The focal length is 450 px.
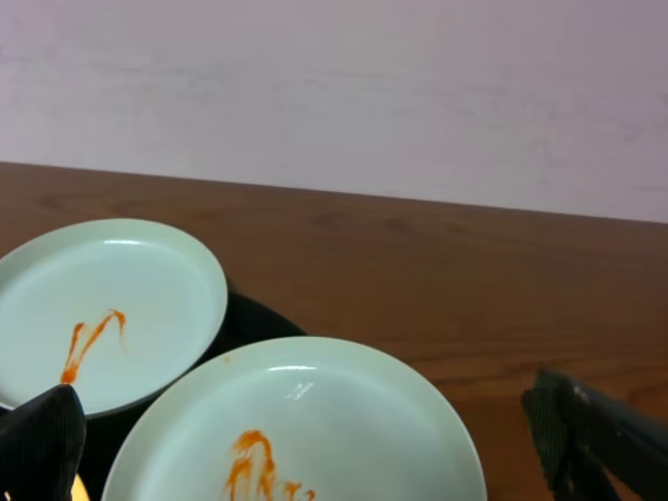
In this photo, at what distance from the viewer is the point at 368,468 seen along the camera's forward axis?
9.82 inches

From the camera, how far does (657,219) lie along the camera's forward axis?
65.9cm

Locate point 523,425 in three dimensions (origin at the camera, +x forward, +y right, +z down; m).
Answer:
(0.317, 0.128, 0.118)

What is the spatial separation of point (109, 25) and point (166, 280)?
0.343 meters

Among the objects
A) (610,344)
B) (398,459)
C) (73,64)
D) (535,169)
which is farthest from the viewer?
(535,169)

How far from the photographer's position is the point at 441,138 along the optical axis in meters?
0.589

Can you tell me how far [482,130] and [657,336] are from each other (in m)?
0.295

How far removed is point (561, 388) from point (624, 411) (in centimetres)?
1.2

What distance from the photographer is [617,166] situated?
61.7 centimetres

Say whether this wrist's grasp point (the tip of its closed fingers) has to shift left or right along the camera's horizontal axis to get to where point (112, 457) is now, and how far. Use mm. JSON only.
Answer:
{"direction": "left", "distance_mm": 118}

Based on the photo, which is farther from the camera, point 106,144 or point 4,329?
point 106,144

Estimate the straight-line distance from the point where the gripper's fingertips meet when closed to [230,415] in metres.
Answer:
0.194

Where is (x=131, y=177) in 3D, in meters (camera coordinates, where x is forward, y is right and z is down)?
(0.589, -0.275, -0.099)

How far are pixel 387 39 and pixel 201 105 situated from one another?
0.779 feet

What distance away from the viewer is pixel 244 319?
1.148 feet

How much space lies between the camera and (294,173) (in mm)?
605

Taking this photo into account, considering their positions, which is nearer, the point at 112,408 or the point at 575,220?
the point at 112,408

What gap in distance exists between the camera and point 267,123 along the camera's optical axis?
568 millimetres

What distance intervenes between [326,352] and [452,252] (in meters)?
0.265

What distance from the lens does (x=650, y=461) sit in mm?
68

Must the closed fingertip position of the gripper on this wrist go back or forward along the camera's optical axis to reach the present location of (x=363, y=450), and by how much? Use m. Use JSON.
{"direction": "forward", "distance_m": 0.163}

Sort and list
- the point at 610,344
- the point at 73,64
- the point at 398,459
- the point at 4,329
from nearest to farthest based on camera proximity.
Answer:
1. the point at 398,459
2. the point at 4,329
3. the point at 610,344
4. the point at 73,64

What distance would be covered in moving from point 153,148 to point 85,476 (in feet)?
1.452

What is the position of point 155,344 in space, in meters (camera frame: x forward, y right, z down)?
(0.313, -0.128, 0.067)

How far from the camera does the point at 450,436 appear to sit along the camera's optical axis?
0.247m

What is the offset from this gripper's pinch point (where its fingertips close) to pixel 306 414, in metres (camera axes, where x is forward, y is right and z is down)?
(0.180, -0.008, 0.065)

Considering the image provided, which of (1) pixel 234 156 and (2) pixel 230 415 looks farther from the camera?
(1) pixel 234 156
